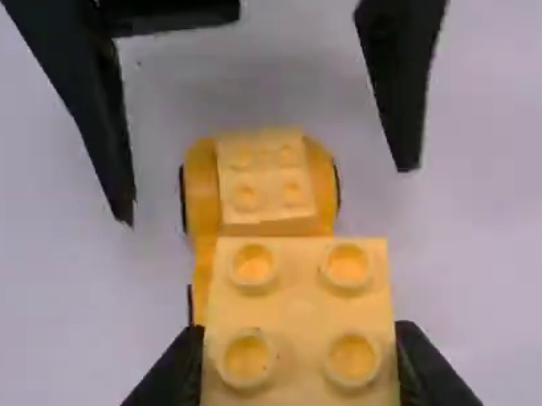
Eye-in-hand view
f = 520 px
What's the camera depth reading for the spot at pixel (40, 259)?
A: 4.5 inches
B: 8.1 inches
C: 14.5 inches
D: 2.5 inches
B: 8.1 inches
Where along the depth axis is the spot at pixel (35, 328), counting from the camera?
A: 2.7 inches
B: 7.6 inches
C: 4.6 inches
B: 7.6 inches
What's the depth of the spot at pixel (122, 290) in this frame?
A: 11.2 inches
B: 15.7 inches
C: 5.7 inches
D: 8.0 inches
D: 8.0 inches
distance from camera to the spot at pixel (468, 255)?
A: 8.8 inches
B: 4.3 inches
A: 8.8 inches
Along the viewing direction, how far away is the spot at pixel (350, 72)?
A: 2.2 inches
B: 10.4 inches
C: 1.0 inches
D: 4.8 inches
B: 10.4 inches
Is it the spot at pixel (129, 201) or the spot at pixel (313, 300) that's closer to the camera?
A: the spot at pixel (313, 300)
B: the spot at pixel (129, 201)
A: the spot at pixel (313, 300)
